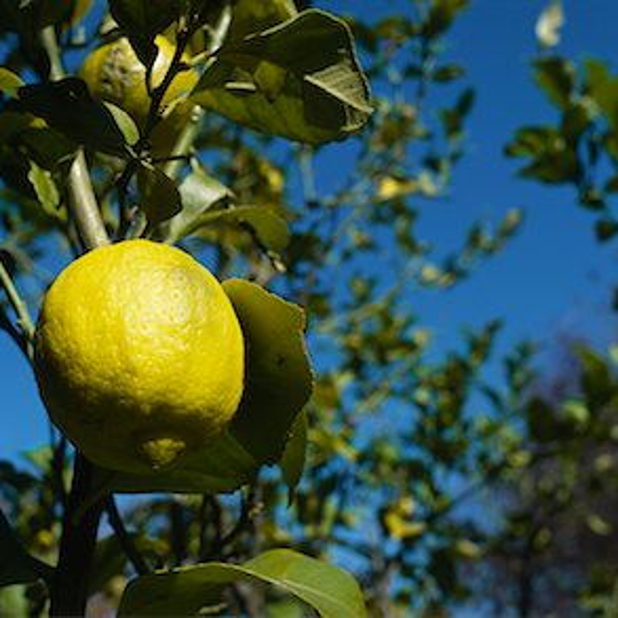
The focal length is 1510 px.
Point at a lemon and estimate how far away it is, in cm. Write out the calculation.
Position in the image: (140, 355)
Edge pixels: (121, 243), (157, 469)
Apparent size = √((157 − 121)² + (469 − 243)²) = 229 px
Physical size ≈ 7.3 cm
Depth = focal length × physical size ÷ apparent size = 1510 × 7.3 ÷ 229 = 48.1 cm
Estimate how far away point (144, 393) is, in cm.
47.3
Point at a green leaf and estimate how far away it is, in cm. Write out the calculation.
Position in the image: (260, 568)
Edge pixels: (123, 593), (355, 581)
Apparent size = √((355 − 123)² + (593 − 581)²) = 232 px
Physical size ≈ 7.7 cm
Depth = focal length × physical size ÷ apparent size = 1510 × 7.7 ÷ 232 = 50.1 cm
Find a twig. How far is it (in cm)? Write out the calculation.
Position in the image: (125, 538)
Edge pixels: (106, 500), (144, 574)
Apparent size = √((144 − 106)² + (574 − 500)²) = 83 px
Physical size ≈ 3.2 cm
Depth = focal length × physical size ÷ apparent size = 1510 × 3.2 ÷ 83 = 58.2 cm
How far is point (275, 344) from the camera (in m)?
0.502
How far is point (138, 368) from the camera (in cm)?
47.4
